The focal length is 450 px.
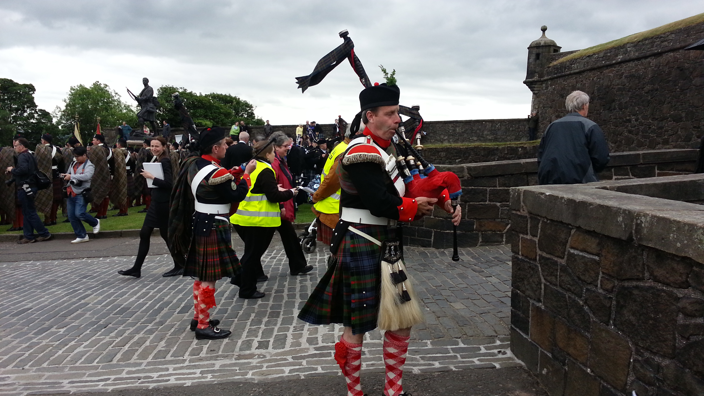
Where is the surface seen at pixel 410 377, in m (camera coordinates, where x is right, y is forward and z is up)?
(0.45, 3.47, -1.37)

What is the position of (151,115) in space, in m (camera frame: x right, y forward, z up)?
(-6.84, 15.53, 2.83)

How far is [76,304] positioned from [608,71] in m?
22.5

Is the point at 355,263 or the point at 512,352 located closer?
the point at 355,263

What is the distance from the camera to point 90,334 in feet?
15.4

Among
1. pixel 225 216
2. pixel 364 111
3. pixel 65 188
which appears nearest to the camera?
pixel 364 111

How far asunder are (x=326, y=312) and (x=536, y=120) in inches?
1063

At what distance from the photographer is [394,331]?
9.62 feet

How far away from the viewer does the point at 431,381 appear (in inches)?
134

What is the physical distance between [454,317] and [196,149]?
311 cm

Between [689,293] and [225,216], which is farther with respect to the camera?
[225,216]

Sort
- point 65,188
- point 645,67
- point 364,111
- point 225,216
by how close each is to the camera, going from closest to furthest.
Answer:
point 364,111
point 225,216
point 65,188
point 645,67

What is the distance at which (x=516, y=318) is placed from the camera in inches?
145

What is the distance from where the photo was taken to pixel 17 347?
445 centimetres

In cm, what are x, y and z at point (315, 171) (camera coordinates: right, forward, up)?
(-102, 1264, 74)

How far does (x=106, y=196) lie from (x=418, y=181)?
1230 cm

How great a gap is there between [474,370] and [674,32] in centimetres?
1961

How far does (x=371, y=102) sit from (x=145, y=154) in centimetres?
1311

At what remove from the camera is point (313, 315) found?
9.97 feet

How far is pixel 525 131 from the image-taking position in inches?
1069

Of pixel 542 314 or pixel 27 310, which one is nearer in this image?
pixel 542 314

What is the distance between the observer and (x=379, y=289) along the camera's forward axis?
2.94 meters

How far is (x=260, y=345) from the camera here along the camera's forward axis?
13.8 feet
